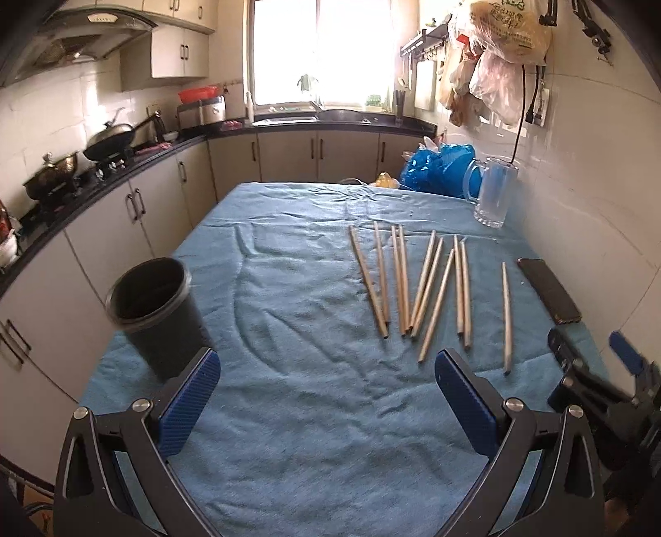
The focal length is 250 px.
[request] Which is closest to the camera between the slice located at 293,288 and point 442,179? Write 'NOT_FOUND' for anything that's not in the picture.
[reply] NOT_FOUND
[request] At which pixel can you see a black utensil holder, and how far away, in millimetres? Write 'NOT_FOUND' for anything that's not in the picture.
[reply] 155,314, 148 millimetres
[request] I need to know which is nearer the camera, the blue tablecloth located at 289,413 or point 236,70. Write 'NOT_FOUND' for anything that's not in the picture.
[reply] The blue tablecloth located at 289,413
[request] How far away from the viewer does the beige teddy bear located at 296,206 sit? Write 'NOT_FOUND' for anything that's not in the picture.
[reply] NOT_FOUND
